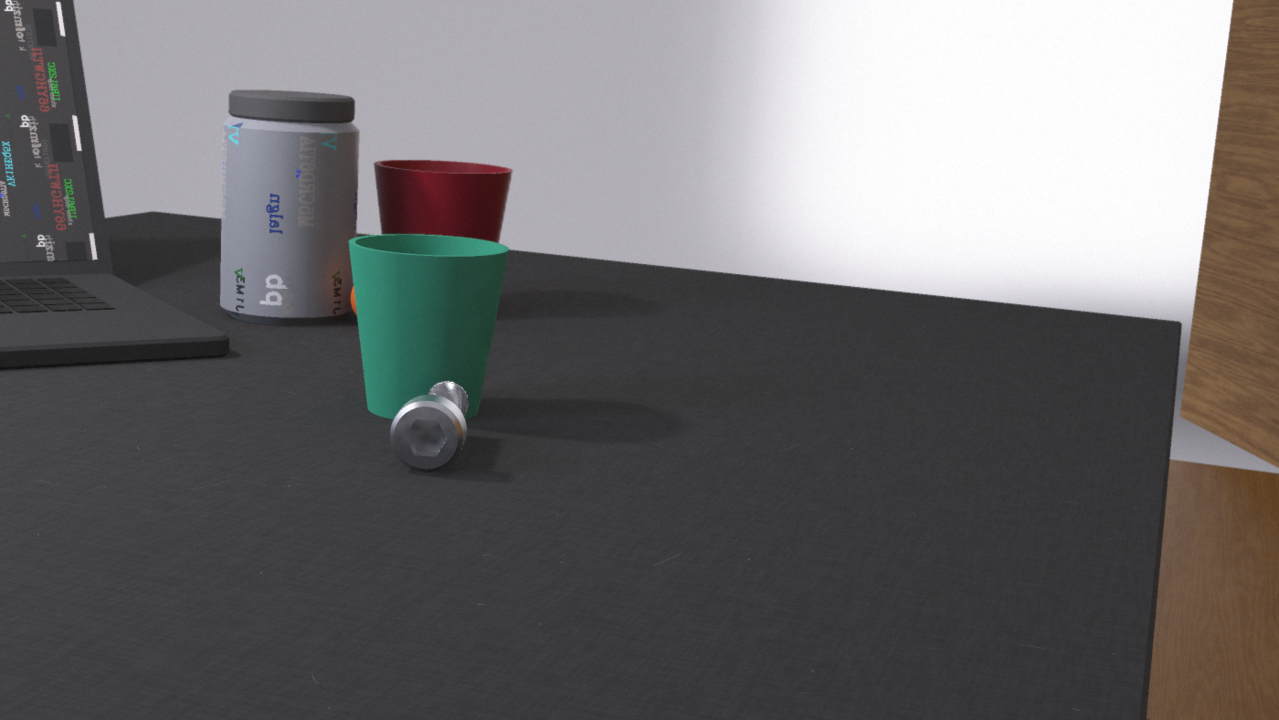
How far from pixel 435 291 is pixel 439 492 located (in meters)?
0.13

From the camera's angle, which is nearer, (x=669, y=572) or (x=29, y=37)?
(x=669, y=572)

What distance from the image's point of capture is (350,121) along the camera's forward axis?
1.02 m

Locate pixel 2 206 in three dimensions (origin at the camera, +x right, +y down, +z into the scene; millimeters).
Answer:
(-405, -97, 1068)

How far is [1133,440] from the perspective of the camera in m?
0.85

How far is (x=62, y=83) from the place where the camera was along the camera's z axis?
3.652 feet

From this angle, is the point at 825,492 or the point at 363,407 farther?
the point at 363,407

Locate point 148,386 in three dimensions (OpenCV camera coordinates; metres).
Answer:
(-0.244, 0.013, 0.834)

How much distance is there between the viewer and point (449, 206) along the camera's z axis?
1.05 meters

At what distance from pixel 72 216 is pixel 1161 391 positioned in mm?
691

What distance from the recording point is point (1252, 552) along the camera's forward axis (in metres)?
4.03

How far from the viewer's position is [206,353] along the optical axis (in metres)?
0.91

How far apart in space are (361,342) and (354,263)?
0.04 metres

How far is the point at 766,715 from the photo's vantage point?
1.567ft

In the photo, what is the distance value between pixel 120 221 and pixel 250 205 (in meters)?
0.49

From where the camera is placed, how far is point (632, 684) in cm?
49.4

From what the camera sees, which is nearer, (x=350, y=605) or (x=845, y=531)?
(x=350, y=605)
